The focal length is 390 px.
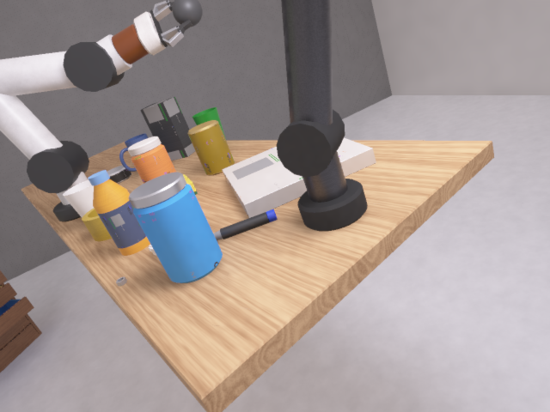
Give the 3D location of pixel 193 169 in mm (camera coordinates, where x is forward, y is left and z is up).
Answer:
(1012, 210, 95)

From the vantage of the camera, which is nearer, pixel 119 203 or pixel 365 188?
pixel 365 188

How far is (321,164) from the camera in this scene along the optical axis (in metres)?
0.463

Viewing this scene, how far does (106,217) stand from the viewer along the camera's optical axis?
2.052ft

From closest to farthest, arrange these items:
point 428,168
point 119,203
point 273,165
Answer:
point 428,168 → point 119,203 → point 273,165

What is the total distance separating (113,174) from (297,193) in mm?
733

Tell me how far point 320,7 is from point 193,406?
59.81 inches

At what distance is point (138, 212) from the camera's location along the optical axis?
46.8 cm

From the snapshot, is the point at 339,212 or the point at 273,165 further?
the point at 273,165

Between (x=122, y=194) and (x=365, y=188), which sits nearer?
(x=365, y=188)

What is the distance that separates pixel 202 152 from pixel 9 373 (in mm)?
2077

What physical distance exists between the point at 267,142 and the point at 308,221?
52.2 cm

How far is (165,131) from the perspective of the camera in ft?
3.762

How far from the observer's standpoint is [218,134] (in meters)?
0.874

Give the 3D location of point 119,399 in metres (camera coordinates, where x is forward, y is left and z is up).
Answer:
(1.676, 0.668, -0.830)

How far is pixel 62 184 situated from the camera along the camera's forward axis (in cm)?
94.5

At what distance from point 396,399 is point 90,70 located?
1.278 metres

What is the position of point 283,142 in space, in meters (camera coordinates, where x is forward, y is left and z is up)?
(0.467, -0.010, 0.076)

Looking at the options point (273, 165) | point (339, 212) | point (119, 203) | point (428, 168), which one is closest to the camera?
point (339, 212)

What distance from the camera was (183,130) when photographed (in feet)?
3.812

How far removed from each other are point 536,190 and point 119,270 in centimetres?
210.3

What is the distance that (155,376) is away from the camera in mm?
1726

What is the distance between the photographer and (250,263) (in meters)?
0.497
